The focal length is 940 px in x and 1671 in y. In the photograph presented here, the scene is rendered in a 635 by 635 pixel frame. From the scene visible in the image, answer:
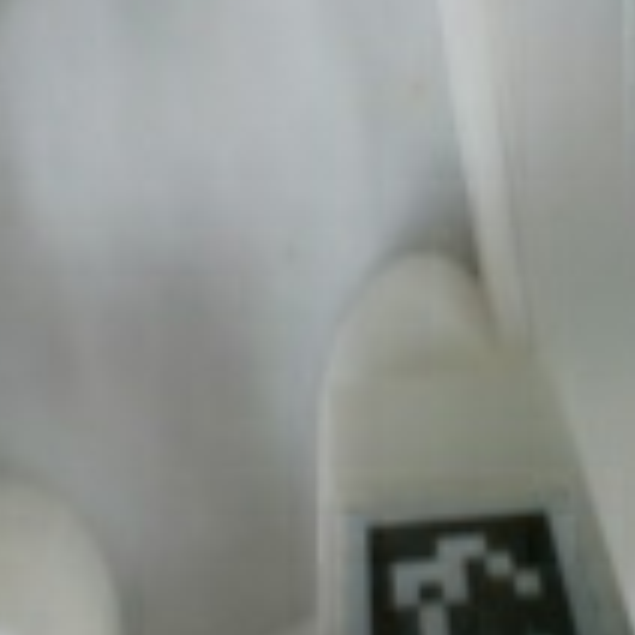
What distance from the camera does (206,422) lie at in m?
0.155

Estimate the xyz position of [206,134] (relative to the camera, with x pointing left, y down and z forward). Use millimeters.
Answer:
(16, -15, 147)

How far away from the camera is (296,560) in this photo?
0.520ft

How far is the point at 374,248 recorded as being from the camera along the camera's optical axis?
149mm

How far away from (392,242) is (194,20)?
0.035 metres

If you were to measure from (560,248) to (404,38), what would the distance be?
0.034 meters

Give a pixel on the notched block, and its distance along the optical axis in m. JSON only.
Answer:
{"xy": [62, 230], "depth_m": 0.149}

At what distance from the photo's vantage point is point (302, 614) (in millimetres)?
160

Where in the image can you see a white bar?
(482,560)

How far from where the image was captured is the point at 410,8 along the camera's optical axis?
0.143m

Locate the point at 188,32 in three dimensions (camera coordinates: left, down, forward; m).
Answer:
(0.019, -0.023, 0.144)

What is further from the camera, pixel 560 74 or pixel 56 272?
pixel 56 272

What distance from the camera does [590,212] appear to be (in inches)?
4.73

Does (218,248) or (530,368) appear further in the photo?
(218,248)

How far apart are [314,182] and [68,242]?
0.122 ft

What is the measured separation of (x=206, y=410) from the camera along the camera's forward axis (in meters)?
0.154

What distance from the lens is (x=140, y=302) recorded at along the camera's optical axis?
151 millimetres
